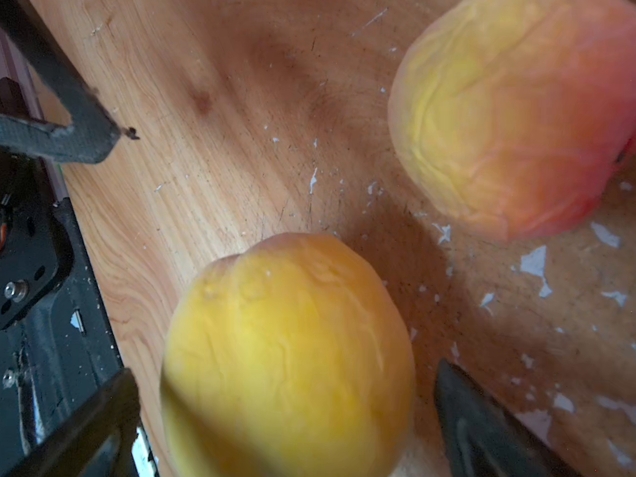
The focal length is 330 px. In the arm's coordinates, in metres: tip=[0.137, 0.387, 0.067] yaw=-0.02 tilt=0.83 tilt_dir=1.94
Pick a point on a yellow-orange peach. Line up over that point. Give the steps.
Yellow-orange peach: at (285, 357)
Going straight down, the gripper lands at: (289, 384)
Error right in the picture ≈ 0.007 m
Error up in the picture ≈ 0.010 m
Picture right, in the arm's axes = (cos(yaw), sin(yaw)) = (cos(-0.02), sin(-0.02)) = (1.000, -0.020)
Picture up, in the arm's axes = (-sin(yaw), cos(yaw)) = (0.020, 1.000)
Move = error right · picture right + error up · picture up = 0.007 · (1.000, -0.020) + 0.010 · (0.020, 1.000) = (0.007, 0.010) m
Goal = tip + move = (0.137, 0.387) + (0.007, 0.010) = (0.144, 0.397) m
Distance to move = √(0.007² + 0.010²) = 0.012 m
Lined up before the move (within 0.02 m)? 0.012 < 0.02, so yes
